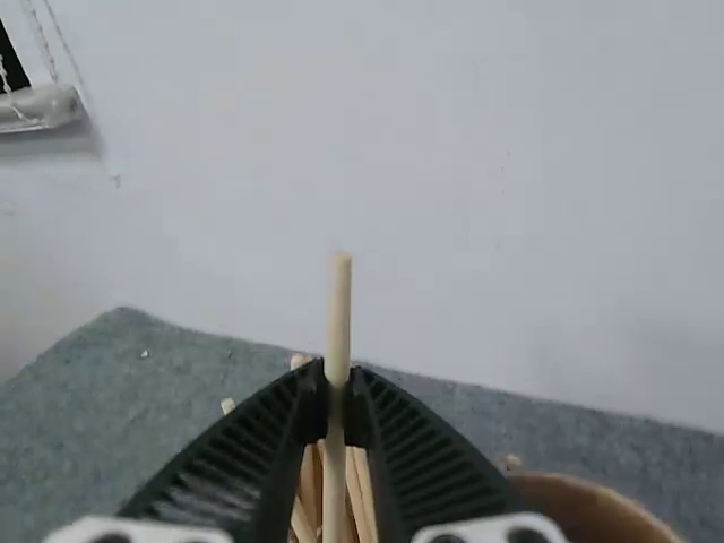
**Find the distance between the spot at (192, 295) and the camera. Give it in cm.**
58.6 centimetres

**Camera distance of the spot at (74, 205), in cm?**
60.2 centimetres

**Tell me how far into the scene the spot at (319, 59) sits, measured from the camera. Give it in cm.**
37.3 centimetres

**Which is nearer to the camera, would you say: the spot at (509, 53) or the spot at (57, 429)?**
The spot at (509, 53)

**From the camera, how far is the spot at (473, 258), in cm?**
39.8 centimetres

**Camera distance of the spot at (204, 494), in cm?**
8.1 centimetres

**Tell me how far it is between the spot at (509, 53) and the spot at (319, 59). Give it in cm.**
13.8 centimetres

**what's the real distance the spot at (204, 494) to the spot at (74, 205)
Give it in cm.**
62.5 centimetres

